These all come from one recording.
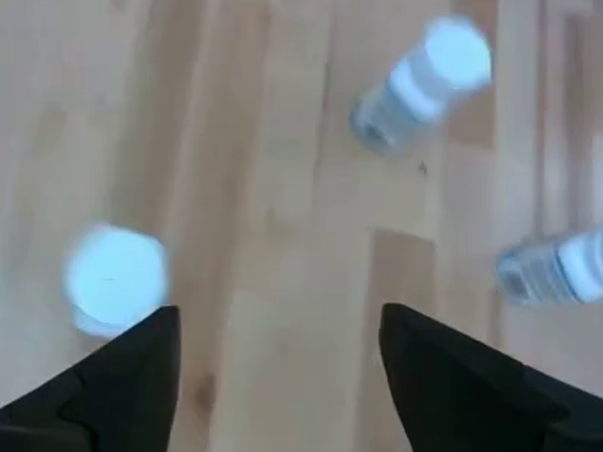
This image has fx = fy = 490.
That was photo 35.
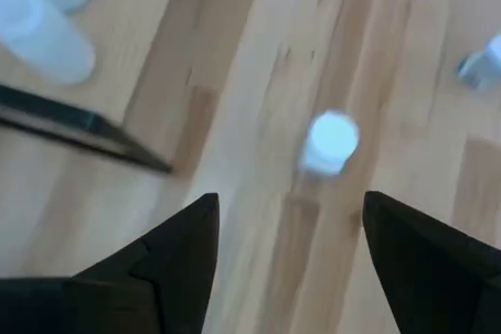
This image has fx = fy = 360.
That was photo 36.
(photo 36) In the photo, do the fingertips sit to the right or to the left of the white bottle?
right
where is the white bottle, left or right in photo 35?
right
